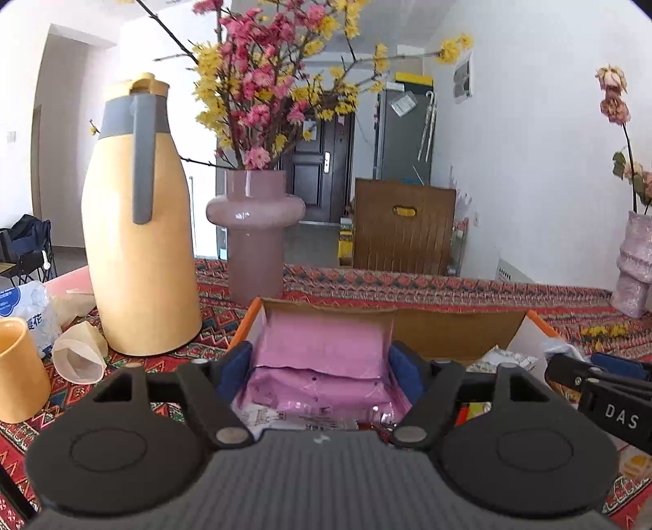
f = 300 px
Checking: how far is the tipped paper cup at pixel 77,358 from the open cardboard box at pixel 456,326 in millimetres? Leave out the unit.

432

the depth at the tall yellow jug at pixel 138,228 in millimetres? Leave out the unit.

258

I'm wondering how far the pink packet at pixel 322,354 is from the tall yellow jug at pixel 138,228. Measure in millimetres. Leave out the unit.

235

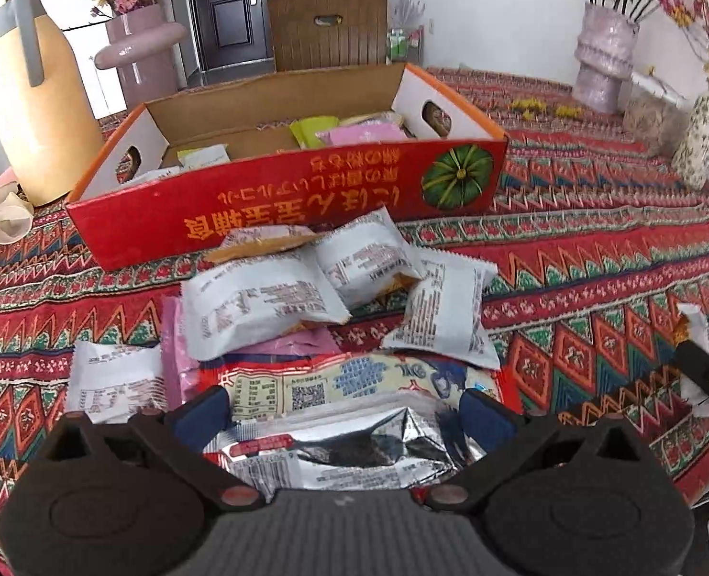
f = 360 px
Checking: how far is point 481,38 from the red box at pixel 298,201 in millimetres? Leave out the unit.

1440

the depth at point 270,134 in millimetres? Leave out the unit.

379

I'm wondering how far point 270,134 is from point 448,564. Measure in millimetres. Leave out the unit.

419

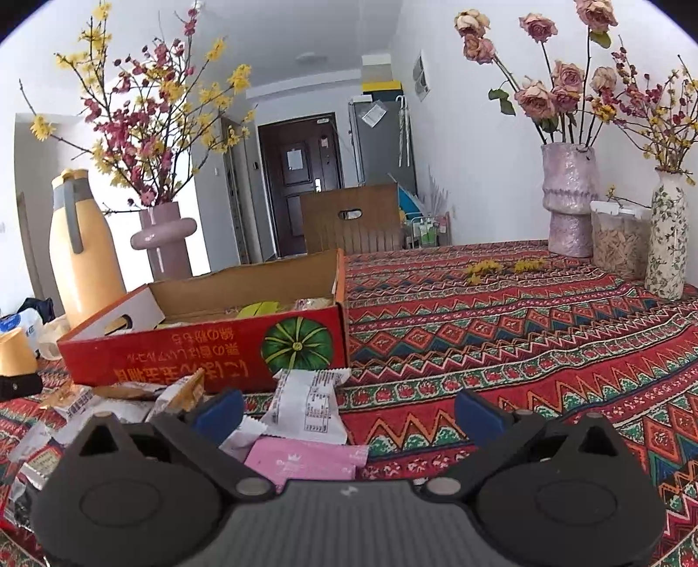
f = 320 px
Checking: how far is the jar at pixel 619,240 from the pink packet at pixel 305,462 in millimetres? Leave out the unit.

554

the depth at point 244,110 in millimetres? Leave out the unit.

3582

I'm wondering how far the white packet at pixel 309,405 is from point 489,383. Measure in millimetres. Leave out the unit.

139

